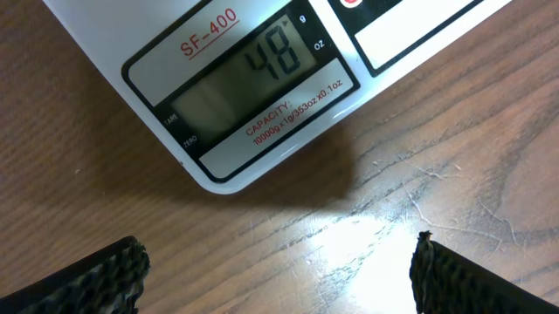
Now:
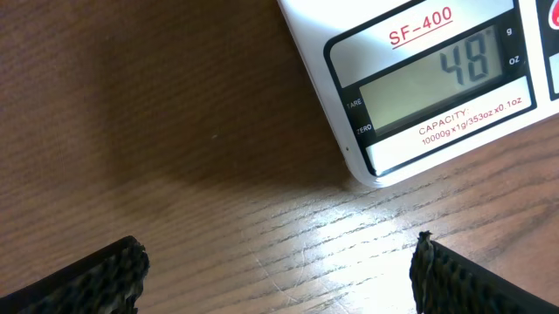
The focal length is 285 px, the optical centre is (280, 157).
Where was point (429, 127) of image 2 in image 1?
[255, 127]
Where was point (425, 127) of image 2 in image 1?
[251, 128]
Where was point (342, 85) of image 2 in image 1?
[153, 104]
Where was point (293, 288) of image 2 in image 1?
[194, 300]
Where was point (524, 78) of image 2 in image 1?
[336, 60]
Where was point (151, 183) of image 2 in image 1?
[32, 226]
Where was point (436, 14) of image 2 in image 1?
[220, 17]
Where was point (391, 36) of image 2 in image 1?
[183, 47]
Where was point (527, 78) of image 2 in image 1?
[339, 60]
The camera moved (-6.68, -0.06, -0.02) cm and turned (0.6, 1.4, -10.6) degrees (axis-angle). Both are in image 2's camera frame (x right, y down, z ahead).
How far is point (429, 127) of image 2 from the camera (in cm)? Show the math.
In image 1: (255, 127)
Lens distortion: small
With the camera's turn undone = (255, 127) rotated by (-0.6, -1.4, 10.6) degrees = (254, 125)
Disparity in x = 254 − 429 = -175 px
Pixels from centre = 254 − 280 = -26 px
Depth = (focal length × move right − pixels from centre × move ahead) ÷ disparity = (285 × (-6.68) − (-26) × (-0.02)) ÷ (-175) = (-1903.8 − 0.52) ÷ (-175) = -1904.32 ÷ (-175) = 10.9 cm
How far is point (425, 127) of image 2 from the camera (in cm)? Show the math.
In image 1: (251, 128)
Lens distortion: small
With the camera's turn undone = (251, 128) rotated by (-0.6, -1.4, 10.6) degrees = (250, 125)
Disparity in x = 250 − 425 = -175 px
Pixels from centre = 250 − 280 = -30 px
Depth = (focal length × move right − pixels from centre × move ahead) ÷ disparity = (285 × (-6.68) − (-30) × (-0.02)) ÷ (-175) = (-1903.8 − 0.6) ÷ (-175) = -1904.4 ÷ (-175) = 10.9 cm
